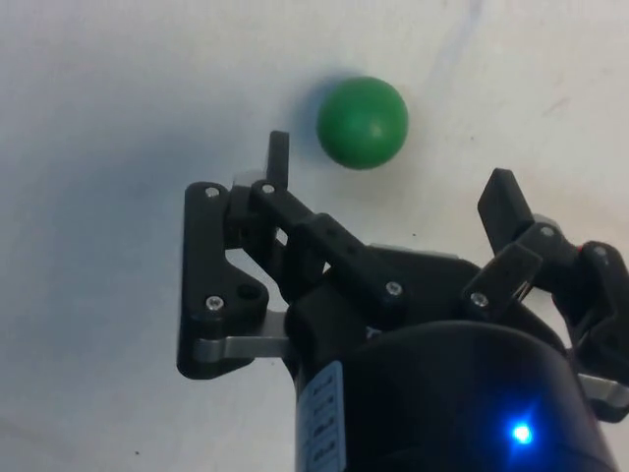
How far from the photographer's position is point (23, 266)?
0.360 meters

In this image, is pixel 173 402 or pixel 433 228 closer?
pixel 433 228

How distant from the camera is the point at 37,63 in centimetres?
28.7

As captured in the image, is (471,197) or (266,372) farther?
(266,372)

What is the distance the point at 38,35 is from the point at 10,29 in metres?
0.013

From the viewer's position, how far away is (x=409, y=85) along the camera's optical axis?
0.299 meters

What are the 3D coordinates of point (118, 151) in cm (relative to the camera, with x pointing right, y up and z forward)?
(-10.4, 5.0, 31.6)

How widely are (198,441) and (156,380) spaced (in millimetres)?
76

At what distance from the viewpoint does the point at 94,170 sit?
0.323 meters

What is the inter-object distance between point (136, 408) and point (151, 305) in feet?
0.348

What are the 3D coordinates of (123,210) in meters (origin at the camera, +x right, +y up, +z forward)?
(-0.109, 0.020, 0.339)

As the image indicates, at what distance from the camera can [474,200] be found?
0.342 m

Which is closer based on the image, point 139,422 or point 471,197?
point 471,197

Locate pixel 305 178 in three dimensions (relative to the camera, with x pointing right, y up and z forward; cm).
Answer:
(-0.6, 3.8, 32.9)

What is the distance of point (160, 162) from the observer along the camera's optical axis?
32.1cm

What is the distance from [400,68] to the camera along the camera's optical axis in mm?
294

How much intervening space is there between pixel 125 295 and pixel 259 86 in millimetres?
164

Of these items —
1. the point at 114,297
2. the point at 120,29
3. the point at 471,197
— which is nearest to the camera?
the point at 120,29

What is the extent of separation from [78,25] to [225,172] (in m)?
0.099

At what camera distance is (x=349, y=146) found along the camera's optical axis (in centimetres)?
27.0

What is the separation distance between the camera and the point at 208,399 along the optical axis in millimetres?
442

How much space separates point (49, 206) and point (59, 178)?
0.067 feet

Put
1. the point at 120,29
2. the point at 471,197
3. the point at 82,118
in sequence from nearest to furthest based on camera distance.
1. the point at 120,29
2. the point at 82,118
3. the point at 471,197
